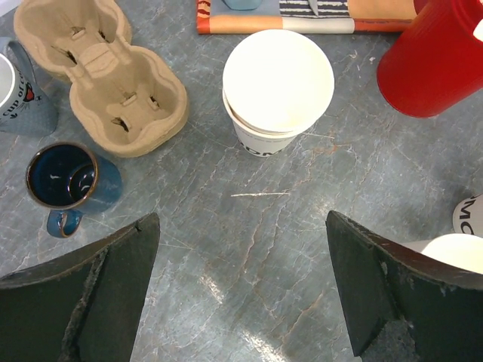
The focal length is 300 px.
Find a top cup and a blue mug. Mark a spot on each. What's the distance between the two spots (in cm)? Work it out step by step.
Top cup: pixel (277, 73), depth ≈ 24.5 cm
Blue mug: pixel (72, 181), depth ≈ 32.0 cm
Gap across the image ≈ 23.2 cm
Depth gap = 32.0 - 24.5 = 7.5 cm
Total distance = √(gap across the image² + depth gap²) = √(23.2² + 7.5²) = 24.4 cm
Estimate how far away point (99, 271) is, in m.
0.089
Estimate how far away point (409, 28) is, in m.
0.316
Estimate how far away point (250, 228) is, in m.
0.341
